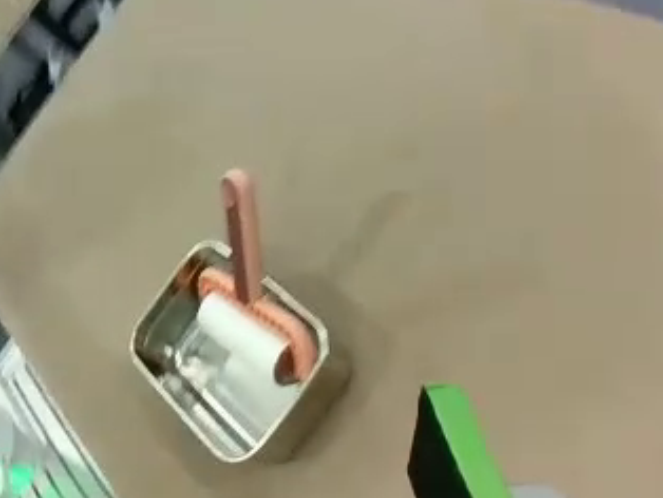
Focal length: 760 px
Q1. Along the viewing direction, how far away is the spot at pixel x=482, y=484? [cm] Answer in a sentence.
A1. The spot at pixel x=482, y=484 has a depth from the camera of 11.1 centimetres.

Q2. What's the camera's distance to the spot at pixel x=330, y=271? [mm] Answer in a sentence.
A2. The camera is separated from the spot at pixel x=330, y=271 by 644 millimetres.

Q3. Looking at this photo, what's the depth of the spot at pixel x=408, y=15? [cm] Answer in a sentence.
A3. Measured from the camera, the spot at pixel x=408, y=15 is 71.9 centimetres away.

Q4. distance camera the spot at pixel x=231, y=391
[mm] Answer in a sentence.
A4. Seen from the camera, the spot at pixel x=231, y=391 lies at a depth of 639 millimetres.

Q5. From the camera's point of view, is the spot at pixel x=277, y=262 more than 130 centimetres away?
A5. no

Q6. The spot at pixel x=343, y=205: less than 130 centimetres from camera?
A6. yes

